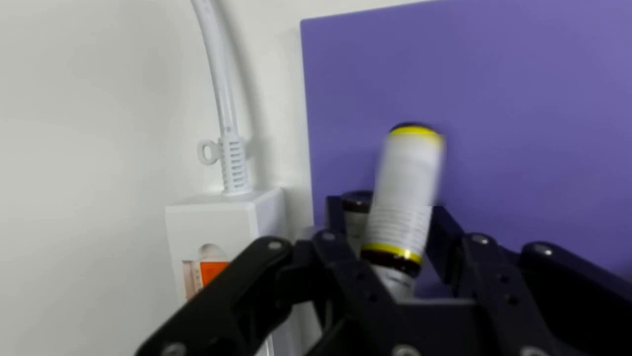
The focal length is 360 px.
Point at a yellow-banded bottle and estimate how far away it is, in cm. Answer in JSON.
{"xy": [407, 173], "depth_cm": 15.3}
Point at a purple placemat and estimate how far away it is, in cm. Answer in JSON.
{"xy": [493, 99], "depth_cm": 16.2}
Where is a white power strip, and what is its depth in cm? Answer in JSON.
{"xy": [222, 223], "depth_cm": 16.3}
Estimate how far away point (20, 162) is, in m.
0.24
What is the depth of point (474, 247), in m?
0.12
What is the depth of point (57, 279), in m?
0.25
